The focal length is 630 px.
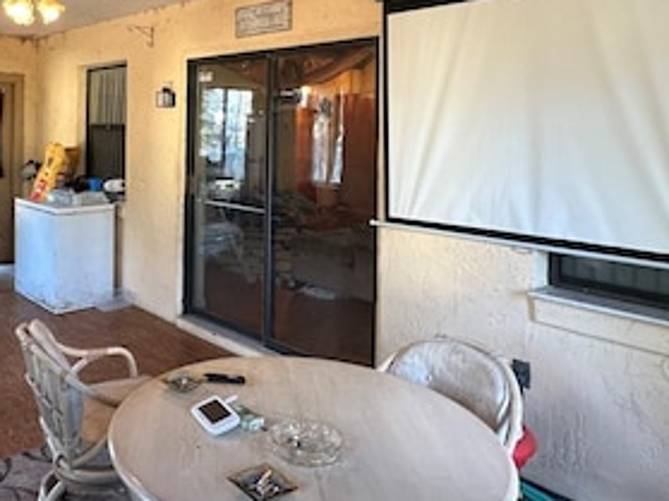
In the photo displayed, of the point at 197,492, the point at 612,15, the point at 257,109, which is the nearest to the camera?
the point at 197,492

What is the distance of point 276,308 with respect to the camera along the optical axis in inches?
174

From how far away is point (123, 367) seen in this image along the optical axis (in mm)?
4281

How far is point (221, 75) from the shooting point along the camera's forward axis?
14.5 ft

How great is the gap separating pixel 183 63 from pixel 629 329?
3.26m

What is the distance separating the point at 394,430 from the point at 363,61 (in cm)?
225

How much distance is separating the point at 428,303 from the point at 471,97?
1.06 m

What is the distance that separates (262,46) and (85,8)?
5.97ft

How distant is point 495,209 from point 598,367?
2.41ft

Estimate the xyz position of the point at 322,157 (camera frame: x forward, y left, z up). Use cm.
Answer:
(399, 10, 60)

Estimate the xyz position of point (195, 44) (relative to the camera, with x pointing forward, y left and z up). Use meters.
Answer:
(4.42, 1.04, 1.53)

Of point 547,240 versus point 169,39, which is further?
point 169,39

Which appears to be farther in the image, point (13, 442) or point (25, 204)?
point (25, 204)

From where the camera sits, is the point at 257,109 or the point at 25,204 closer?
the point at 257,109

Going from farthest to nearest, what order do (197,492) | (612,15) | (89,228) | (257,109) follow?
(89,228), (257,109), (612,15), (197,492)

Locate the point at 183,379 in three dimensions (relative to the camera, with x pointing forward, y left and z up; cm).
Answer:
(223, 54, -43)

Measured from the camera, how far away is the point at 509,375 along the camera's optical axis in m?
2.42

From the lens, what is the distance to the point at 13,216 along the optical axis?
6431mm

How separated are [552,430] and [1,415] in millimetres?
2678

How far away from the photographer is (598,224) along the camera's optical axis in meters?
2.87

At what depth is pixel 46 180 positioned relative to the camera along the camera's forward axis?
547 cm

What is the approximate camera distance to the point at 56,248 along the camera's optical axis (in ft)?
16.4

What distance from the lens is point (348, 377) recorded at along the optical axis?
242 centimetres
